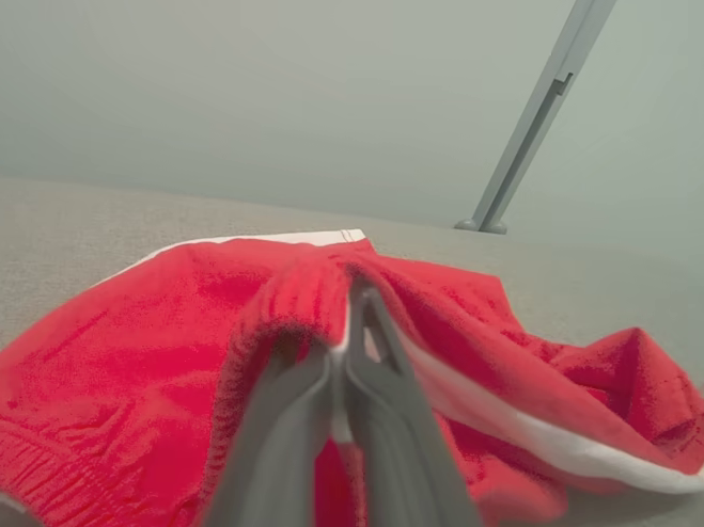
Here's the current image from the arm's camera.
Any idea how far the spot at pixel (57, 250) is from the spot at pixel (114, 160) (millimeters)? 369
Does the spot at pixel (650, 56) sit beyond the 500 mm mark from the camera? yep
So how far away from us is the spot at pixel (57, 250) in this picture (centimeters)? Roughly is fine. 28
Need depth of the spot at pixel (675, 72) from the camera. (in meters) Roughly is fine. 0.78
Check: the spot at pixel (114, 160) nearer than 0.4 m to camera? nope
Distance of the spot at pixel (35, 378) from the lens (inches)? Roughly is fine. 7
